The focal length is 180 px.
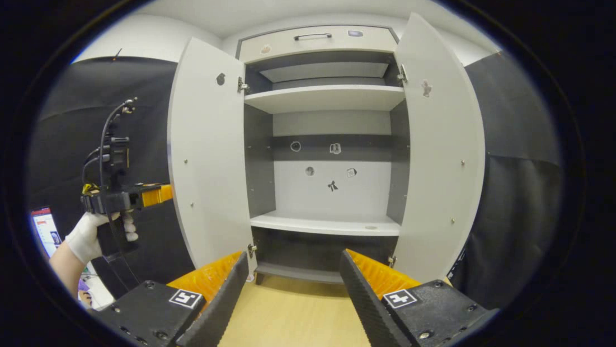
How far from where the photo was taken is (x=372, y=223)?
565 mm

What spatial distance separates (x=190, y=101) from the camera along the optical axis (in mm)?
275

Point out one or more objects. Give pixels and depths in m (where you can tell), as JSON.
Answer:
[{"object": "bar handle", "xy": [313, 36]}, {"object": "shoe cabinet", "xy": [329, 98], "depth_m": 0.500}, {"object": "wooden floor", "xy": [296, 321], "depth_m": 0.408}, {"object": "lit screen", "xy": [47, 226]}]

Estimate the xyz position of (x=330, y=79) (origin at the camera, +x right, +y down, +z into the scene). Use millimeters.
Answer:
(103, -442, 647)

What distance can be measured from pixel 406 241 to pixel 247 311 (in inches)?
23.99

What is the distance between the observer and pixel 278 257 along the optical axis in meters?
0.67

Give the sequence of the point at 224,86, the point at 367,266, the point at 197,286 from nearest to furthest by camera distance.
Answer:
the point at 197,286
the point at 367,266
the point at 224,86

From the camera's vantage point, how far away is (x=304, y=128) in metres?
0.72

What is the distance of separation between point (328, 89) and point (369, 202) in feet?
1.73

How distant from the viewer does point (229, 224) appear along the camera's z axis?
42.9 centimetres

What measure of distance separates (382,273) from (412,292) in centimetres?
3.4

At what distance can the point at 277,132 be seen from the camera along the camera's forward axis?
0.74 m

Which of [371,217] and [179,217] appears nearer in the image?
[179,217]

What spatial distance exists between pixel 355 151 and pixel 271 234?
524mm

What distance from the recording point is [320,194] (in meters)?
0.76

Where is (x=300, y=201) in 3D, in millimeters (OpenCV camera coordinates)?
(-31, 139, 783)

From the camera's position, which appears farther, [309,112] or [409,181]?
[309,112]

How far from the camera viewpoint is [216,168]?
0.39m
